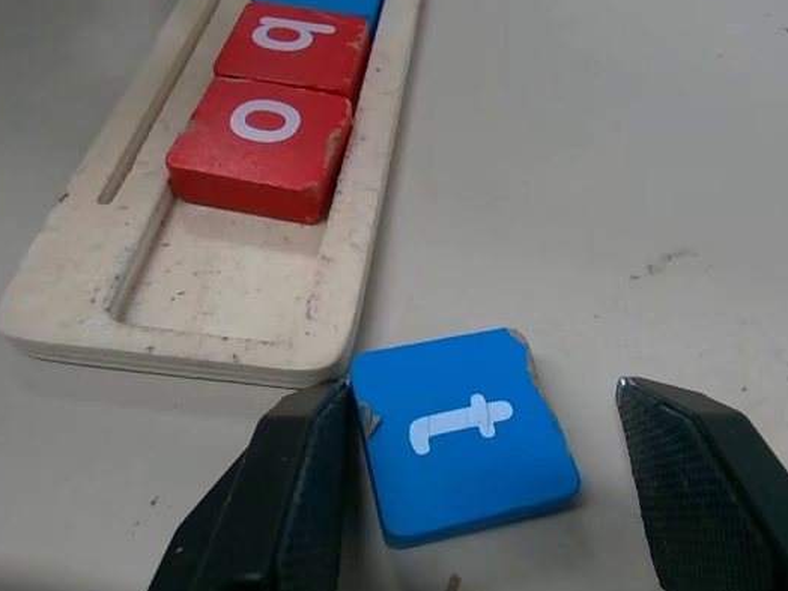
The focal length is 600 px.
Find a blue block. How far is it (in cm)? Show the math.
Location: (469, 456)
Opposite edges: (442, 341), (486, 526)
Apparent span = sqrt((486 - 442)**2 + (526 - 341)**2) = 190 px
True span ~ 3.0 cm
Distance from the camera = focal length * true span / apparent span = 600 * 3.0 / 190 = 9.5 cm
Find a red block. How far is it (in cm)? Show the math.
Location: (259, 149)
Opposite edges: (180, 133), (339, 162)
Apparent span = sqrt((339 - 180)**2 + (162 - 133)**2) = 162 px
True span ~ 3.1 cm
Distance from the camera = focal length * true span / apparent span = 600 * 3.1 / 162 = 11.5 cm
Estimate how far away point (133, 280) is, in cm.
10.4
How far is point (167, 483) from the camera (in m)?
0.087
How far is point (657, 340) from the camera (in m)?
0.108
